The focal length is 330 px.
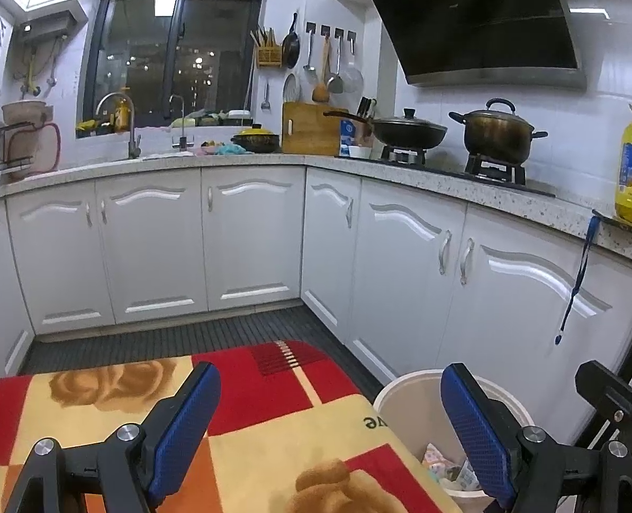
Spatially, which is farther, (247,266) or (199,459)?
(247,266)

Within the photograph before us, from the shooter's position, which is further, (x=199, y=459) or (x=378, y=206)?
(x=378, y=206)

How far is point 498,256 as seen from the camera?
610 mm

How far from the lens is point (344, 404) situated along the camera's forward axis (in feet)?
1.157

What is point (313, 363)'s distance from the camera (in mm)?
430

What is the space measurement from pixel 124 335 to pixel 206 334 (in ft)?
1.339

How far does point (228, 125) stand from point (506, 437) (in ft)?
6.480

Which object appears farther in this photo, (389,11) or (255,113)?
(255,113)

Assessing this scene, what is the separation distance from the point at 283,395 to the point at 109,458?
0.326m

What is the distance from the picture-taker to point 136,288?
1.283 metres

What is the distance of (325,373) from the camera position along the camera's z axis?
1.351 ft

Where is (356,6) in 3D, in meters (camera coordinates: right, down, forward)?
(0.218, -1.525, 1.532)

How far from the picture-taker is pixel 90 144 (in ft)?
4.660

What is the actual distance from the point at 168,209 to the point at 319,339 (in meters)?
0.853

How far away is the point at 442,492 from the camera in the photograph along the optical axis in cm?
23.5

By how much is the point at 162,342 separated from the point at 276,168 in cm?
90.5

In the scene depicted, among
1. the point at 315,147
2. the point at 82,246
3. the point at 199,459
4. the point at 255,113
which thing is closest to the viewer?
the point at 199,459

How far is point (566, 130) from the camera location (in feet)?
2.707

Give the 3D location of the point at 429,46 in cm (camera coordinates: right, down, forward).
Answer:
(48.2, -94.6, 116.5)

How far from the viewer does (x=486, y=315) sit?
646 mm

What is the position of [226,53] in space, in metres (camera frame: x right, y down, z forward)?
(-0.571, -1.288, 1.717)

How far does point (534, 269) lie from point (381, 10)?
141.1 cm

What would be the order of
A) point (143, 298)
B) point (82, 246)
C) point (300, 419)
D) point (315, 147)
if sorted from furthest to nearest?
point (315, 147), point (143, 298), point (82, 246), point (300, 419)
